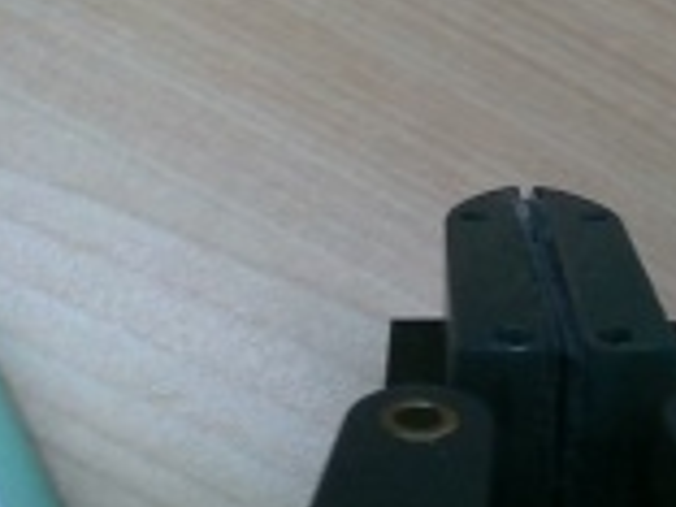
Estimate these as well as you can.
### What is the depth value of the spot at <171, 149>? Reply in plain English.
Maybe 15.3 cm.

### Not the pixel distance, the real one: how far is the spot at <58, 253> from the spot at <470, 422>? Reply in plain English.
approx 9.3 cm

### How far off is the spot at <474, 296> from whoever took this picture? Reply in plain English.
The spot at <474, 296> sits about 8.4 cm away.

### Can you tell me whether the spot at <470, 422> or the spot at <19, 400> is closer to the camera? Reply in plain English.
Closer: the spot at <470, 422>

